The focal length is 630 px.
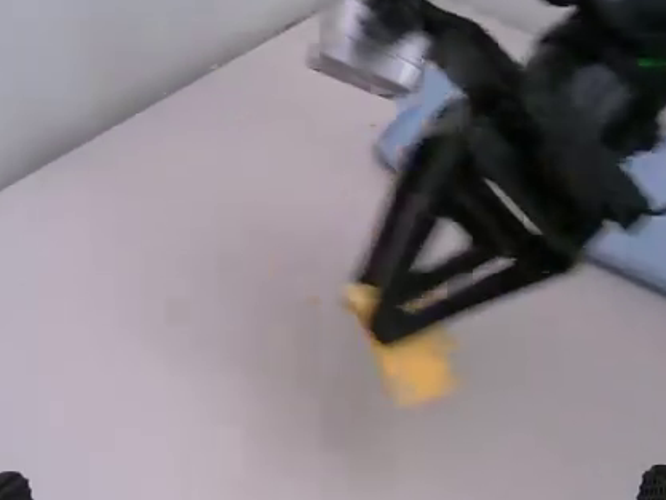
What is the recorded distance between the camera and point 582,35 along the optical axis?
0.786 ft

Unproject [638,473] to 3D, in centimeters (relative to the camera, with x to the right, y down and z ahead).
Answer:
(17.6, 12.9, 35.2)

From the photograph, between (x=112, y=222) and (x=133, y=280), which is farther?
(x=112, y=222)

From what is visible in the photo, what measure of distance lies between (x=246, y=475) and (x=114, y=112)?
0.34 m

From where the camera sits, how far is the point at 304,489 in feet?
1.00

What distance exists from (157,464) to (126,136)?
0.952 ft

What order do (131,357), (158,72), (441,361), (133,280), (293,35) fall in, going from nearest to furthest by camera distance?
(441,361), (131,357), (133,280), (158,72), (293,35)

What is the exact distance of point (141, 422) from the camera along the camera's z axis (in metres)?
0.32

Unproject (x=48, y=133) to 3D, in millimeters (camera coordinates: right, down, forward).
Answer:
(-213, -87, 469)

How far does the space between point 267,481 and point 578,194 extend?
7.84 inches

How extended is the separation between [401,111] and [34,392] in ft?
1.36

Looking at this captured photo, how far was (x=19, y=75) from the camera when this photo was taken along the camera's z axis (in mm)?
424

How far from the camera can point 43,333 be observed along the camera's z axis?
1.133 ft

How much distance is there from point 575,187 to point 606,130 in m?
0.04

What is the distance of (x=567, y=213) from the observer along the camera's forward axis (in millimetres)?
226

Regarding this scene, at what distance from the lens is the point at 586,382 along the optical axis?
1.305 feet

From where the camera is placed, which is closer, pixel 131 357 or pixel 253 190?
pixel 131 357

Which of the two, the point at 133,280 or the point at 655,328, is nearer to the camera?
the point at 133,280

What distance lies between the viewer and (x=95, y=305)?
366mm

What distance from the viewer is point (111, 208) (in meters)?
0.43

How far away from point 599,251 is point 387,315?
0.32 m

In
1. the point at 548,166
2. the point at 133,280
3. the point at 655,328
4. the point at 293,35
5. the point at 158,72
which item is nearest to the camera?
the point at 548,166

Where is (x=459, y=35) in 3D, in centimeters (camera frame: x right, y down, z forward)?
(4.5, -7.7, 22.7)
